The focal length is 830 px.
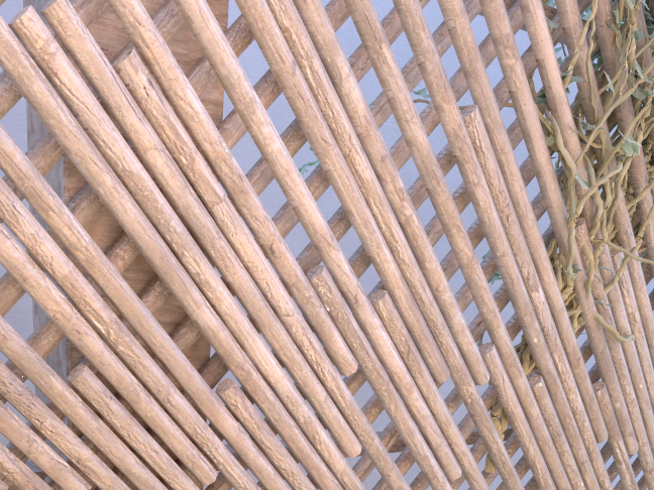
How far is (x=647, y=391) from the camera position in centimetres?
211

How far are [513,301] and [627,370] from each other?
1.51 ft

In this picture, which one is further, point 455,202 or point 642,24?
point 642,24

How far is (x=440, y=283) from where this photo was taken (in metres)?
1.60

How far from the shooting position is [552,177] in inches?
69.3

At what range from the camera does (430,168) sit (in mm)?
1555

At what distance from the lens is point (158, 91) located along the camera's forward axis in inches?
48.5

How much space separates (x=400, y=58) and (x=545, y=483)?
71.9 inches

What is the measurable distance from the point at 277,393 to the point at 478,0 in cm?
73

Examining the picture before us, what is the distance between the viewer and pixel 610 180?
1.89 metres

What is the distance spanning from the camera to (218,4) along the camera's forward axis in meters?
1.39

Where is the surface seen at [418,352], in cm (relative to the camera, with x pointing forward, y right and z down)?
(159, 17, 18)

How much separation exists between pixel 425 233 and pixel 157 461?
62cm

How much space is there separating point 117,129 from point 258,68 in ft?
6.19

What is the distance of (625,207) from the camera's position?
6.30 feet

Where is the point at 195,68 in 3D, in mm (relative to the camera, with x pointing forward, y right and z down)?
(1345, -185, -224)

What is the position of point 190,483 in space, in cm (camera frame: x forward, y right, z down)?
(128, -21, 35)

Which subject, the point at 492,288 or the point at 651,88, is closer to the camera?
the point at 651,88

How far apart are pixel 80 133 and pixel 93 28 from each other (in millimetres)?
168

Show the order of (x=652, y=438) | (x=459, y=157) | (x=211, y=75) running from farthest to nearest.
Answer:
1. (x=652, y=438)
2. (x=459, y=157)
3. (x=211, y=75)

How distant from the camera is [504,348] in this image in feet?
5.70

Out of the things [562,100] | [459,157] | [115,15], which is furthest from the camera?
[562,100]

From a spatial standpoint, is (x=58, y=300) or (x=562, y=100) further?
(x=562, y=100)
